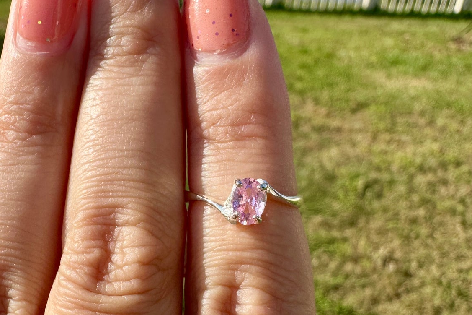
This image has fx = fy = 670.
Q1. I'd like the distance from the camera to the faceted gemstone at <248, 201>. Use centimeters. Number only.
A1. 10.2

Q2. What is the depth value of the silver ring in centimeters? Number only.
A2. 10.2

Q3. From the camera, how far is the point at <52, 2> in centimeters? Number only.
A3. 10.8

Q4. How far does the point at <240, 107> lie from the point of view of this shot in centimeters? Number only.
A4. 10.4

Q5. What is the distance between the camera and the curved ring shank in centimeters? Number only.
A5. 10.2

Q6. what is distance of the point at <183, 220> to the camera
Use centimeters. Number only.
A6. 10.9

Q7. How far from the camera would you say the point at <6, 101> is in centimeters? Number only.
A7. 11.2

